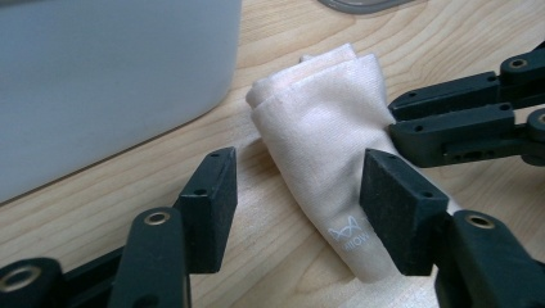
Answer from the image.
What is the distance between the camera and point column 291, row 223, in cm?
12.1 centimeters
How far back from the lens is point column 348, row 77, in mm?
99 millimeters
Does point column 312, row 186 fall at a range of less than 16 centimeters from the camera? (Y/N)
Y
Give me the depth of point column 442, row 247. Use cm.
6.4 centimeters
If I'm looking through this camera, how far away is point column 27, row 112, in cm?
8.0 centimeters
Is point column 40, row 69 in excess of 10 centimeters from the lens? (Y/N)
N
